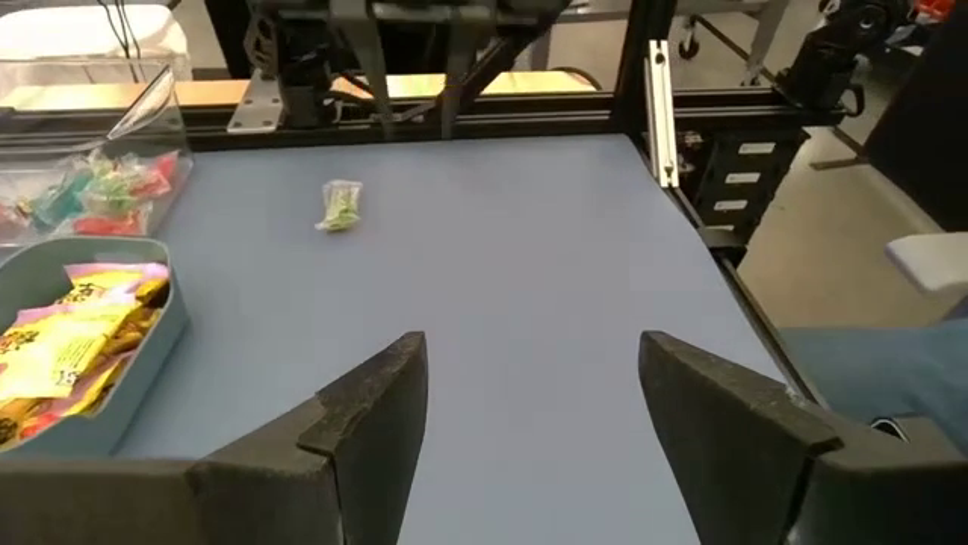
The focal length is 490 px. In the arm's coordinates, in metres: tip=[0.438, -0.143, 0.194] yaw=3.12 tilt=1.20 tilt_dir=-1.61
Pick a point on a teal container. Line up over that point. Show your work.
Teal container: pixel (35, 282)
Going straight down, the gripper lands: below the picture
Offset right in the picture: about -0.309 m
Offset up in the picture: about 0.174 m
Picture right, in the arm's axes = (cos(yaw), sin(yaw)) = (cos(3.12), sin(3.12)) = (-1.000, 0.022)
Picture up, in the arm's axes = (-sin(yaw), cos(yaw)) = (-0.022, -1.000)
Move = offset right * picture right + offset up * picture up = -0.309 * (-1.000, 0.022) + 0.174 * (-0.022, -1.000) = (0.305, -0.181) m
New position = tip + move = (0.438, -0.143) + (0.305, -0.181) = (0.743, -0.324) m
Length of the move = sqrt(0.305^2 + (-0.181)^2) = 0.355 m
Lined up before the move (within 0.02 m)? 0.355 >= 0.02, so no
